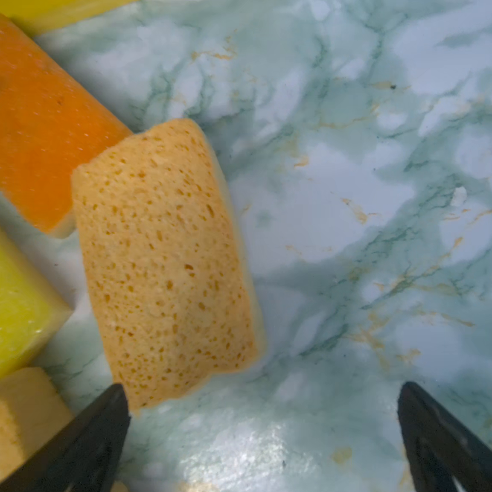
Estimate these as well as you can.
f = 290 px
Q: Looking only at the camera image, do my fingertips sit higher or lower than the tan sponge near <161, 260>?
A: lower
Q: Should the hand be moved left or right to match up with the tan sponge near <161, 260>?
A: left
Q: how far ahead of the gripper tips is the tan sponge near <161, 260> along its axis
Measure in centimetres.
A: 4.5
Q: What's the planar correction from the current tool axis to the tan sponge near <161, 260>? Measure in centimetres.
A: 4.0 to the left / 2.4 up
